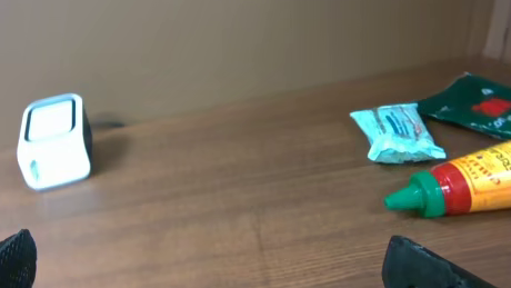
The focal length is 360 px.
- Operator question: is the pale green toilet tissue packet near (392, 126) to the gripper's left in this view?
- No
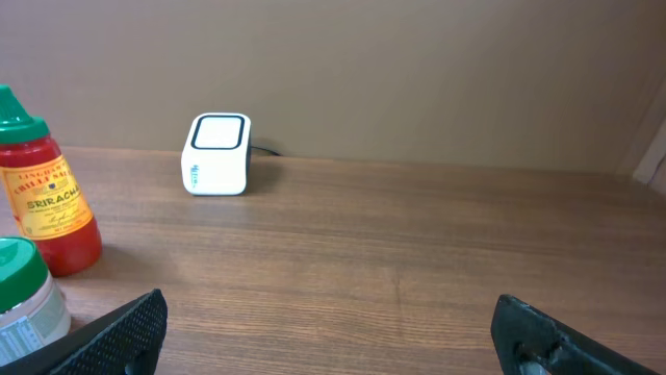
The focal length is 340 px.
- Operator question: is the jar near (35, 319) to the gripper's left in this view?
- Yes
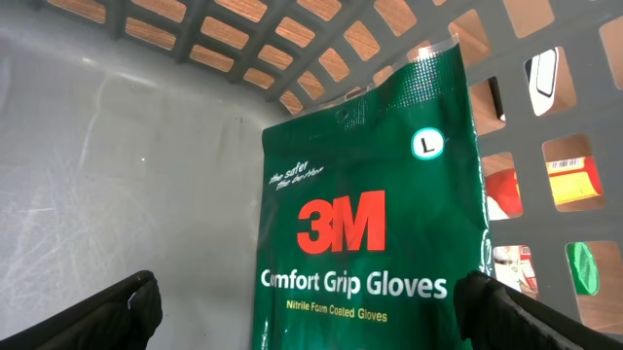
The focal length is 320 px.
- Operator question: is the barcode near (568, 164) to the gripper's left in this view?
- No
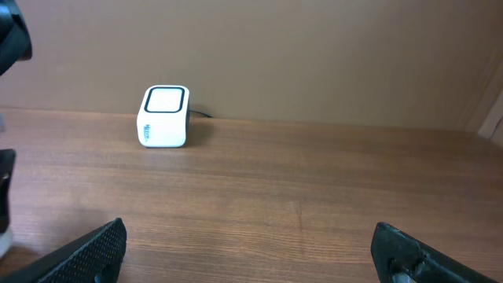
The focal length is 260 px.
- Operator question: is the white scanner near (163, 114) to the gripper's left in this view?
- Yes
